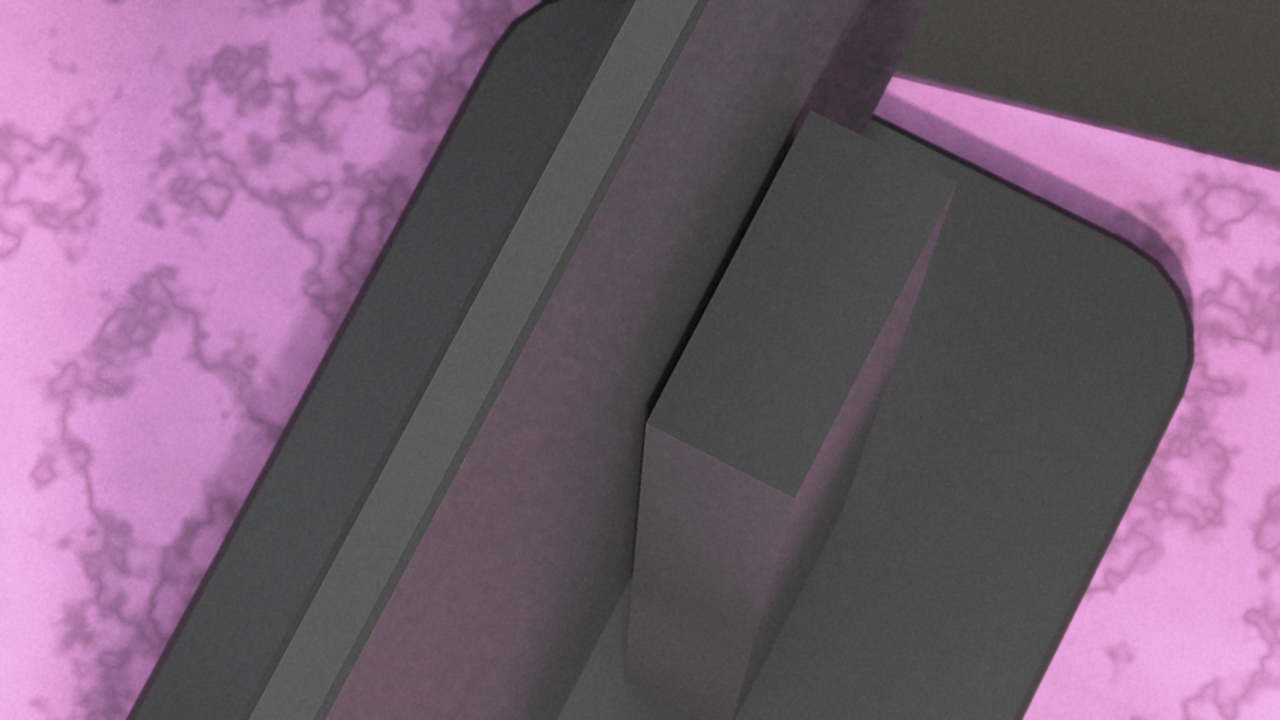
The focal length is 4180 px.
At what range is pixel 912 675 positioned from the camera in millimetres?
892

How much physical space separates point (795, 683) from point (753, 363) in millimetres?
271

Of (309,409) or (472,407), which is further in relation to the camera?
(309,409)

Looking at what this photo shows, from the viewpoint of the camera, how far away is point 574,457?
0.56 m

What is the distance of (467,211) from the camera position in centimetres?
91.3

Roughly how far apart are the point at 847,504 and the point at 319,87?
0.494 ft

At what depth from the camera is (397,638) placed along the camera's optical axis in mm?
467

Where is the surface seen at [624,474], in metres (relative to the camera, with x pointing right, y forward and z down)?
(-0.002, 0.655, 0.018)

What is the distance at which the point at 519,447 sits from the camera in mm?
492

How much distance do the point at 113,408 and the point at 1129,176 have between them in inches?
9.05

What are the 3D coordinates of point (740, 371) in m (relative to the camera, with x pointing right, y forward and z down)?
(0.015, 0.629, 0.002)

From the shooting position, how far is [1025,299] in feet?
2.99

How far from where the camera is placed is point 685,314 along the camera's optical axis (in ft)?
2.04

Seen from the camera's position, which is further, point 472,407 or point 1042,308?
point 1042,308

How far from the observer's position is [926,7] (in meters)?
0.80

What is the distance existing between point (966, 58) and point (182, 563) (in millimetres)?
633

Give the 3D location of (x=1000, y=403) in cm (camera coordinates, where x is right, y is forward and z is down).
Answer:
(7.8, 90.6, 0.9)

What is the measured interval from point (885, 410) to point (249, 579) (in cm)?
14.2

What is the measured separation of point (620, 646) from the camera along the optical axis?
89.3 centimetres

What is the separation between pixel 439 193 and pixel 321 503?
0.07 meters
